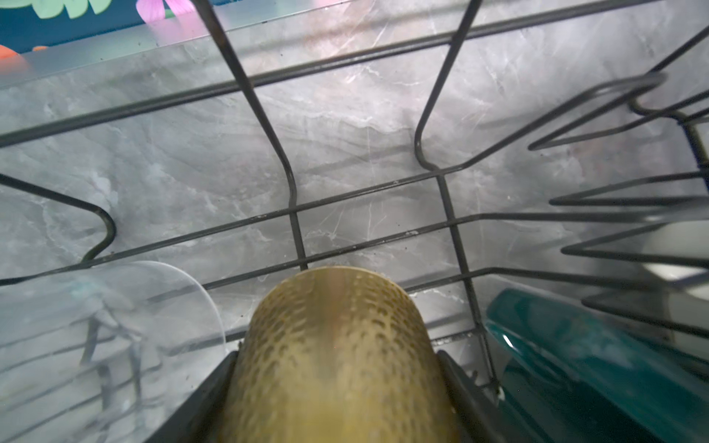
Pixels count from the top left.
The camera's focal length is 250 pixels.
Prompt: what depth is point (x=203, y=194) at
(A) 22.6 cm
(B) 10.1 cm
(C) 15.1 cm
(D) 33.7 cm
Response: (C) 15.1 cm

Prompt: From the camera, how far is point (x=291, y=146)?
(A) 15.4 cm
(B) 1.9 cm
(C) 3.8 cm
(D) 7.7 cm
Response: (A) 15.4 cm

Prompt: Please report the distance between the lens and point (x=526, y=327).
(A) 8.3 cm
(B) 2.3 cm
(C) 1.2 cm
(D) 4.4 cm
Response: (A) 8.3 cm

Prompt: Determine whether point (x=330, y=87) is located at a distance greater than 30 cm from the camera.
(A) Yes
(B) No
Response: (B) No

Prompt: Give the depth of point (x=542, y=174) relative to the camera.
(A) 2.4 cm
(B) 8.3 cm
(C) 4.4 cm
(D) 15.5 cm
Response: (D) 15.5 cm

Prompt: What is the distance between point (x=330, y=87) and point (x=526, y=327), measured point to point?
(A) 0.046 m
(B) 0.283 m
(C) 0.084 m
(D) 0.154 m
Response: (D) 0.154 m

